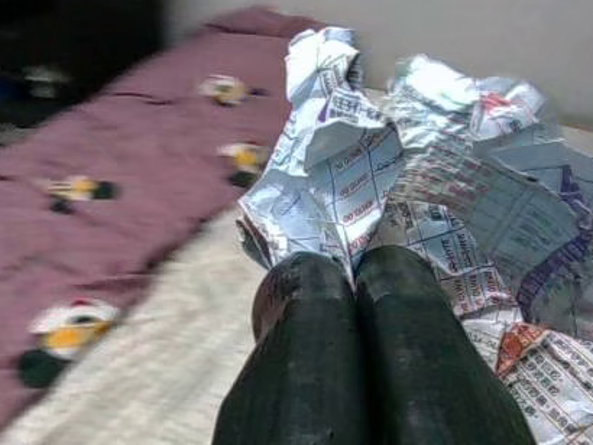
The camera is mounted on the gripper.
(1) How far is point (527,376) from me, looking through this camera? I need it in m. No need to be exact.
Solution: 0.11 m
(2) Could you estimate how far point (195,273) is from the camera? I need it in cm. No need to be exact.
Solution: 80 cm
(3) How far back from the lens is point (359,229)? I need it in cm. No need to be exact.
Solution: 11 cm
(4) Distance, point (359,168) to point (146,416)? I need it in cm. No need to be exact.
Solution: 55 cm
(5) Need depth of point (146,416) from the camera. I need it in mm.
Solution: 597 mm
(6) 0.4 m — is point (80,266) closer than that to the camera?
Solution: no
